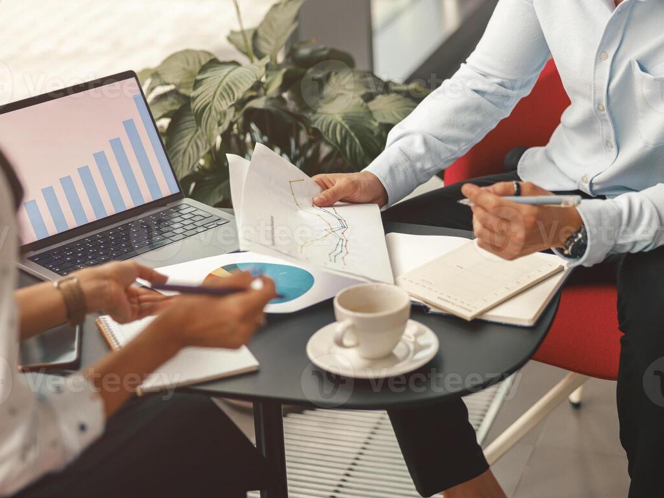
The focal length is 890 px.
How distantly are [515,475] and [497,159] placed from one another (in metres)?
0.73

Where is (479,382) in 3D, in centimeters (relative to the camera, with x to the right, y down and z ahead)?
(18, 16, 107)

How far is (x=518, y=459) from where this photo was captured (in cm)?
208

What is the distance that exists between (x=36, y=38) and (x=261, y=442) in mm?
1590

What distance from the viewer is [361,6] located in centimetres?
307

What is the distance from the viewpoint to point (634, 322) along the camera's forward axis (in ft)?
4.75

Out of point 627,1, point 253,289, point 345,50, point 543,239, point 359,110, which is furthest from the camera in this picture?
point 345,50

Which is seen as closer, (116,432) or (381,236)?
(116,432)

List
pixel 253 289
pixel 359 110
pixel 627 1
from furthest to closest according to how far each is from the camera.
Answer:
pixel 359 110, pixel 627 1, pixel 253 289

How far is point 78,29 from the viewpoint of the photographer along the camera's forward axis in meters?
2.62

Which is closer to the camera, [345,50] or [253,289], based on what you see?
[253,289]

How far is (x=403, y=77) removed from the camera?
3.86 metres

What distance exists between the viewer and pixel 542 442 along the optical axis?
2127 millimetres

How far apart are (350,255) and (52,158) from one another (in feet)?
1.86

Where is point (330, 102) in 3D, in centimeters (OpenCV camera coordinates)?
(0, -38, 229)

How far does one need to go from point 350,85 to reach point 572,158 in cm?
70

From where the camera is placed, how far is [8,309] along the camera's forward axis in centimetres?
86

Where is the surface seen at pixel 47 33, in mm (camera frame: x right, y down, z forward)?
(-785, -595, 2498)

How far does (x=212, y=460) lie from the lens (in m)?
1.21

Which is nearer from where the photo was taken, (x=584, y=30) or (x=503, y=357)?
(x=503, y=357)

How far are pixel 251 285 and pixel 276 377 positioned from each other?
0.39 feet

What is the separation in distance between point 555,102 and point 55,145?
1.09 meters

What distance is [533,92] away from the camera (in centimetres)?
200
